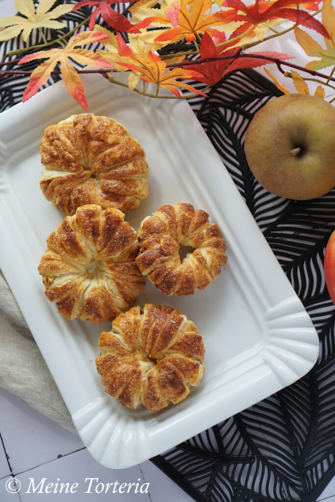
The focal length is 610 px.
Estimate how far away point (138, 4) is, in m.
0.45
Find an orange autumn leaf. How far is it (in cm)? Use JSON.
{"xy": [65, 65], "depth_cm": 45.1}
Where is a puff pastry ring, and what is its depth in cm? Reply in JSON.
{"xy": [150, 358], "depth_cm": 46.0}
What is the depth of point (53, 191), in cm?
46.8
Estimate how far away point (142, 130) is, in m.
0.50
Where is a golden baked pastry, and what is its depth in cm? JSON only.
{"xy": [92, 264], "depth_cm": 47.0}
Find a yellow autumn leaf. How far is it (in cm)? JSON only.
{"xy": [113, 47], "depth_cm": 44.9}
